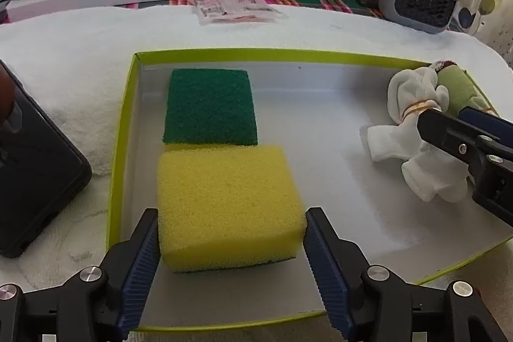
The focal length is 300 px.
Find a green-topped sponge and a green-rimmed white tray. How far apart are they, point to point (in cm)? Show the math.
Green-topped sponge: pixel (210, 108), depth ≈ 15.4 cm
Green-rimmed white tray: pixel (331, 108), depth ≈ 19.9 cm
Gap in the image plane ≈ 7.9 cm
Depth gap = 19.9 − 15.4 = 4.5 cm
Total distance = √(gap in the image plane² + depth gap²) = √(7.9² + 4.5²) = 9.1 cm
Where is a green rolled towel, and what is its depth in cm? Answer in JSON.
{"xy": [461, 93], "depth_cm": 17.1}
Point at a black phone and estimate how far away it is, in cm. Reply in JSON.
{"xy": [7, 147], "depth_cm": 14.9}
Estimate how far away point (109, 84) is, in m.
0.204
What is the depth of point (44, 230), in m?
0.134
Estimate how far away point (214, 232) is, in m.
0.107
